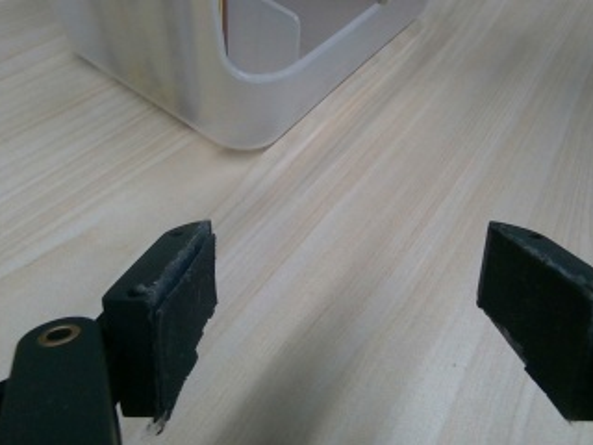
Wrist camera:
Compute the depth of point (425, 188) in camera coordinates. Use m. 0.201 m
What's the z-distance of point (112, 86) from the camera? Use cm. 21.0 cm
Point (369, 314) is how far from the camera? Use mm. 159 mm
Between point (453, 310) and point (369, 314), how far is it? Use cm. 3.7 cm
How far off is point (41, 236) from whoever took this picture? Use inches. 6.3 in
